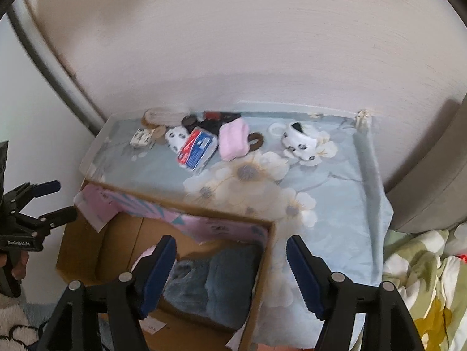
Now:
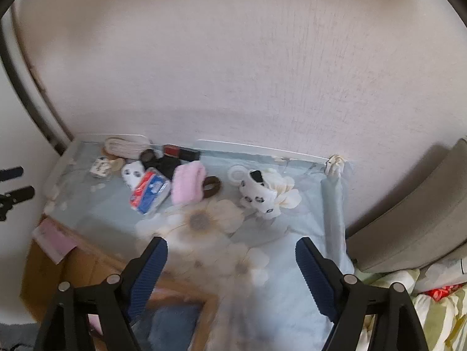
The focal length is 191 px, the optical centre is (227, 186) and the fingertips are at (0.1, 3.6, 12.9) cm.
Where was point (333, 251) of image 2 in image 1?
[372, 192]
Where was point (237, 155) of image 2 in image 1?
[275, 114]
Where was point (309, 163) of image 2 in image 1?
[340, 118]
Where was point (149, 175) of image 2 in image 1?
[195, 134]
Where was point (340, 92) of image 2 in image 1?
[361, 52]
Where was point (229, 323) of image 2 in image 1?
[282, 268]
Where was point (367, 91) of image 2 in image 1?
[384, 50]
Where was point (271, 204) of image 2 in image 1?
[312, 152]
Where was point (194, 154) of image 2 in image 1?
[235, 115]
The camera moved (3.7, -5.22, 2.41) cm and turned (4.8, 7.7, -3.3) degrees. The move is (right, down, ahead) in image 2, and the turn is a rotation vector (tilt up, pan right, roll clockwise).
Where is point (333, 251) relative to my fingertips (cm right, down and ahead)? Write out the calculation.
Same point in image 1: (372, 192)
Lens distortion: too large to triangulate
Depth ≈ 24.1 cm
Right of the camera ≈ 15.8 cm
Down from the camera ≈ 9.7 cm
From the fingertips = (right, down, depth) - fingertips = (15.8, 9.7, 24.1) - (0.1, 3.6, 12.9) = (15.7, 6.1, 11.2) cm
Between the fingers? no
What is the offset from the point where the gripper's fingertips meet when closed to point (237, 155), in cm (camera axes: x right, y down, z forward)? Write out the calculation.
Same point in image 1: (275, 114)
Lens distortion: too large to triangulate
Depth ≈ 34.7 cm
Right of the camera ≈ 1.7 cm
Down from the camera ≈ -5.8 cm
From the fingertips = (right, down, depth) - fingertips = (1.7, -5.8, 34.7) - (0.1, 3.6, 12.9) = (1.6, -9.4, 21.8) cm
Between the fingers? no
